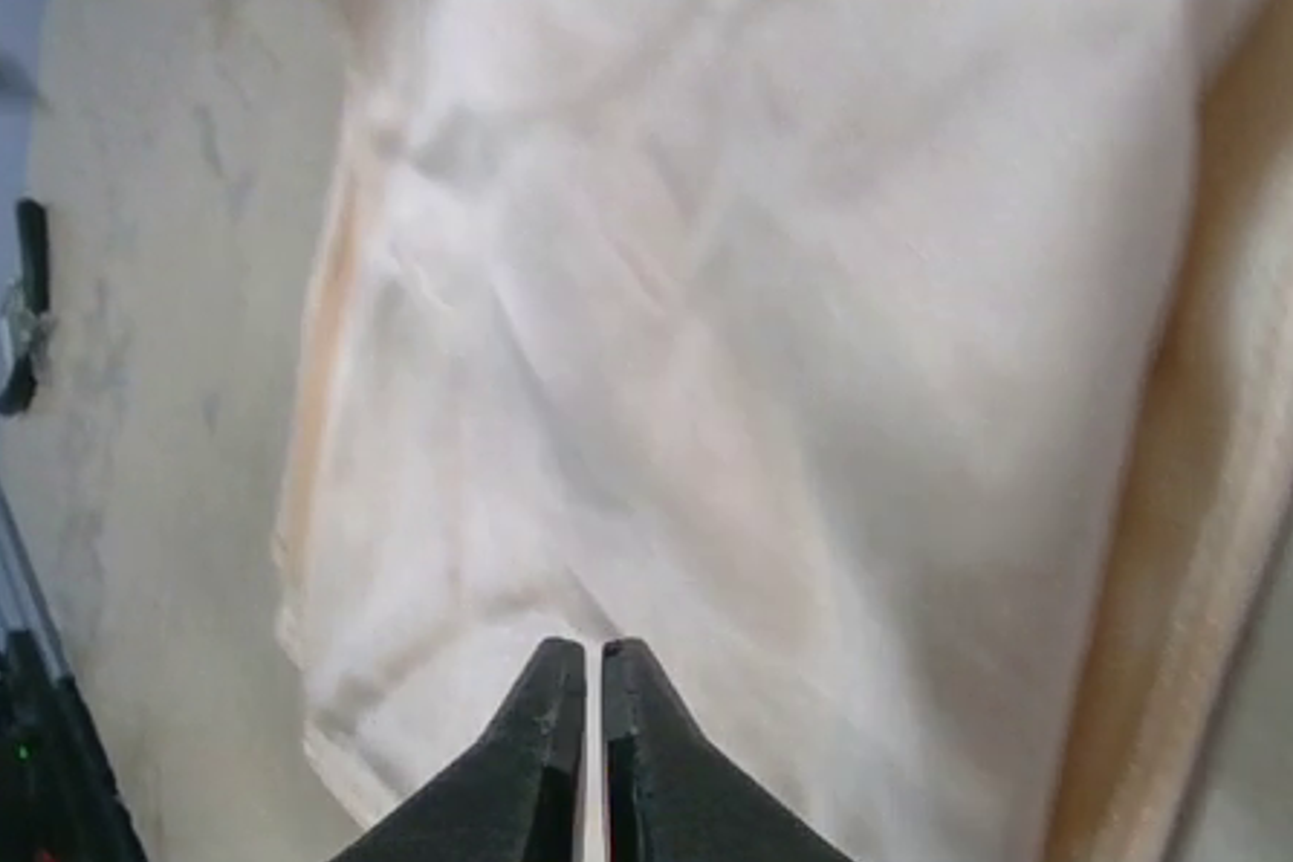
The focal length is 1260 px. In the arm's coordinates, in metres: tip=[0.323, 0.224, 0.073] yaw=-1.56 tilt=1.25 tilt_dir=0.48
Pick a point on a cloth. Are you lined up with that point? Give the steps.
Cloth: pixel (782, 62)
Where the gripper would land if lowered vertically: (897, 661)
Gap right in the image ≈ -0.015 m
Gap up in the image ≈ 0.095 m
Image right, in the arm's axes = (cos(yaw), sin(yaw)) = (cos(-1.56), sin(-1.56)) = (0.011, -1.000)
Image up, in the arm's axes = (-sin(yaw), cos(yaw)) = (1.000, 0.011)
Move = gap right * image right + gap up * image up = -0.015 * (0.011, -1.000) + 0.095 * (1.000, 0.011) = (0.095, 0.016) m
Target = tip + move = (0.323, 0.224) + (0.095, 0.016) = (0.418, 0.240) m
Distance to move = sqrt(0.095^2 + 0.016^2) = 0.096 m
Lined up (within 0.02 m)? 0.096 >= 0.02, so no
